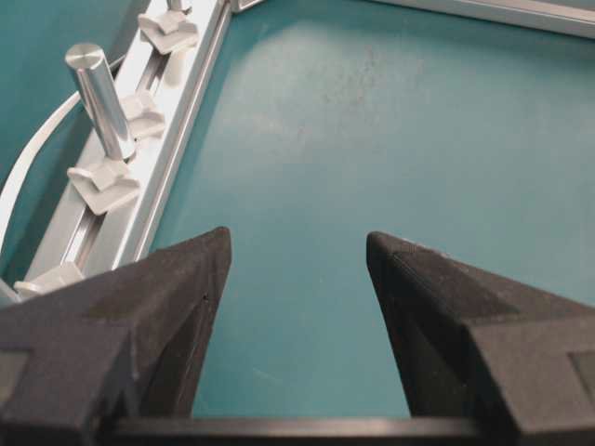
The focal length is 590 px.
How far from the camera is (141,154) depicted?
0.227 m

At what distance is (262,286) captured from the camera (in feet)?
0.778

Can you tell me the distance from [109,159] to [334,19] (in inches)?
5.96

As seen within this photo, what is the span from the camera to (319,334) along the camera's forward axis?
0.228 meters

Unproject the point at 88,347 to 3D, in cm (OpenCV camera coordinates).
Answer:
(-3.0, 1.9, 8.8)

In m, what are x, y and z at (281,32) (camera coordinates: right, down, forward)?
(-0.003, -0.096, 0.304)

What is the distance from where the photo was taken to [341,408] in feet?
0.706

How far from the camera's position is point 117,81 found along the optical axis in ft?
0.803

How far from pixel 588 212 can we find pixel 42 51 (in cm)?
26.8

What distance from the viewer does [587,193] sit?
26.2 cm

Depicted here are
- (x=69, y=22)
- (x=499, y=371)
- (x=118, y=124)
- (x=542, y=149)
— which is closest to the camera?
(x=499, y=371)

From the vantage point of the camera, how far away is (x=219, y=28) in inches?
11.31

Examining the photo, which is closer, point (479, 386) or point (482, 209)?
point (479, 386)

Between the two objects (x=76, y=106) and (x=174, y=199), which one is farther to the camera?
(x=76, y=106)

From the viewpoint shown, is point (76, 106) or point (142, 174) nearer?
point (142, 174)

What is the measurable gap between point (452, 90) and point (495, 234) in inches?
3.12

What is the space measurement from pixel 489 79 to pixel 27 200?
0.733ft

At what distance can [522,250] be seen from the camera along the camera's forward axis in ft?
0.813

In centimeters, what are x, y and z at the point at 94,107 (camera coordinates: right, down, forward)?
(-6.4, -3.7, 19.6)

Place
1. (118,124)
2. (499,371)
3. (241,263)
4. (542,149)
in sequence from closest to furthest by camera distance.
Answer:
(499,371)
(118,124)
(241,263)
(542,149)

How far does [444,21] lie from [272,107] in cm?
10.8

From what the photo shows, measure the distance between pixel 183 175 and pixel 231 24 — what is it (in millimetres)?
93

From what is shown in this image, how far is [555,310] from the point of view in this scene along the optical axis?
0.298 feet
